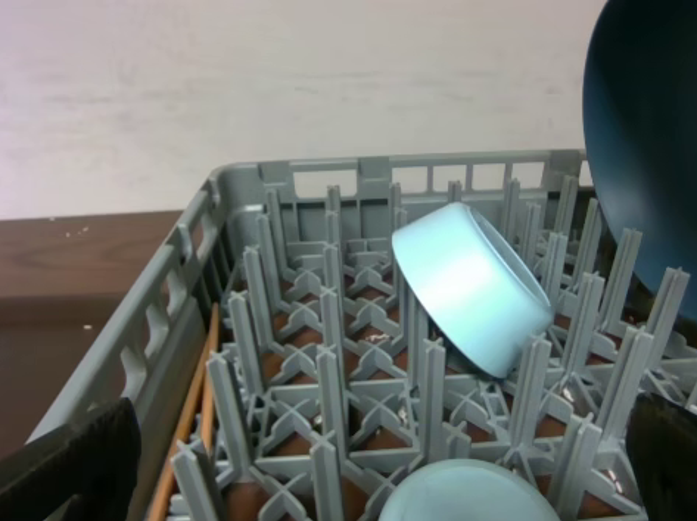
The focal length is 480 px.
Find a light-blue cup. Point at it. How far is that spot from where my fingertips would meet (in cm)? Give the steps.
Where the fingertips would meet: pixel (383, 437), depth ≈ 9.5 cm
Light-blue cup: pixel (463, 493), depth ≈ 14.7 cm
Ahead = object depth − fingertip depth = 14.7 − 9.5 = 5.2 cm
Right of the fingertips ≈ 2.5 cm
Down from the fingertips ≈ 3.7 cm
Distance = √(ahead² + right² + down²) = √(5.2² + 2.5² + 3.7²) = 6.9 cm
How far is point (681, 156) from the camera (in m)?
0.327
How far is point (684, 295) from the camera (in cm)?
30.1
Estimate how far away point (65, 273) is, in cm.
47.6
